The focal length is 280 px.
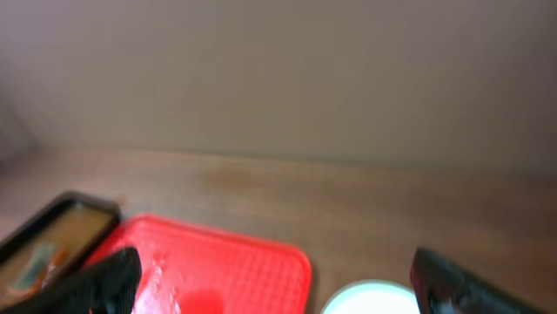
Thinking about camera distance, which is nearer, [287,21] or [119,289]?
[119,289]

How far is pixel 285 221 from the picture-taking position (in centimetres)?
56.8

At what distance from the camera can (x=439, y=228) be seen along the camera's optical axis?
0.52 meters

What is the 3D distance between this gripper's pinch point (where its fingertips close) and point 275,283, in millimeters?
409

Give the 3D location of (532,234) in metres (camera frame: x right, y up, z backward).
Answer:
(0.445, -0.136, -0.486)

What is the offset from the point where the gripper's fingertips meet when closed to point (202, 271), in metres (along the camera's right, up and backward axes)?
(-0.129, -0.168, -0.400)

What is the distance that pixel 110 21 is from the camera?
596 mm

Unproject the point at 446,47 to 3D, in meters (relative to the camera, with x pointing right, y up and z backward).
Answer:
(0.291, 0.185, -0.478)

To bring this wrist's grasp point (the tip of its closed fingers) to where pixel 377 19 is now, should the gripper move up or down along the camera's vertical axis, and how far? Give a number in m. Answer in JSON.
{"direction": "up", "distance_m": 0.267}

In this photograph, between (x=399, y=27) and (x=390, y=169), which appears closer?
(x=399, y=27)

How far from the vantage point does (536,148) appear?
1.798ft

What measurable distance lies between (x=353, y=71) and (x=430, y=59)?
0.13 metres

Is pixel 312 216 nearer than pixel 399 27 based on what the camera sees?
No

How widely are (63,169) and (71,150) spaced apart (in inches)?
3.94

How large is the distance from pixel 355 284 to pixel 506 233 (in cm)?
29.1

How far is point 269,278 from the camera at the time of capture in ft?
1.55

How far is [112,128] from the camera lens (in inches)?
31.93

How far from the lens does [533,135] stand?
1.752 feet

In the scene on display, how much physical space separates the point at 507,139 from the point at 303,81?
420 millimetres

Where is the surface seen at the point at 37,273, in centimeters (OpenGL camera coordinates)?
(-44.4, -21.9, -52.1)

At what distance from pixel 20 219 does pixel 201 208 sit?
17.12 inches

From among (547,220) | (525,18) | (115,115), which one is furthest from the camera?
(115,115)

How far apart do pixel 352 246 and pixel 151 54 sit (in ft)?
1.90

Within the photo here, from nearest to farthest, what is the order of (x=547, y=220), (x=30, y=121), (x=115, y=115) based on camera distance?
(x=547, y=220), (x=115, y=115), (x=30, y=121)

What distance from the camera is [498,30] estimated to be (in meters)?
0.45

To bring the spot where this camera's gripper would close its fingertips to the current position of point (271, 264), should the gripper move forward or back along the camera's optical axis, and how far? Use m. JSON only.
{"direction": "forward", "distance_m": 0.397}

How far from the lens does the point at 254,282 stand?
469 millimetres
